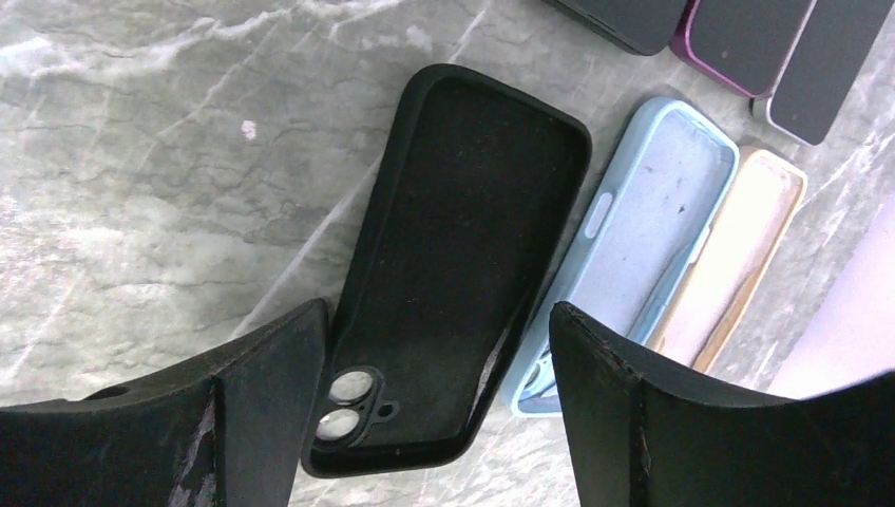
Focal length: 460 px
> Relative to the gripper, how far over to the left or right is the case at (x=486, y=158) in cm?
1.6 to the right
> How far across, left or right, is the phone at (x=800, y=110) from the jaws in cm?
17.7 to the right
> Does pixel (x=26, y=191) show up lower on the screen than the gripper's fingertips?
no
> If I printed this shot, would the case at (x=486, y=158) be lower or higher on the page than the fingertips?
higher
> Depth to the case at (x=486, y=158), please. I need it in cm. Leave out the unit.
15.4
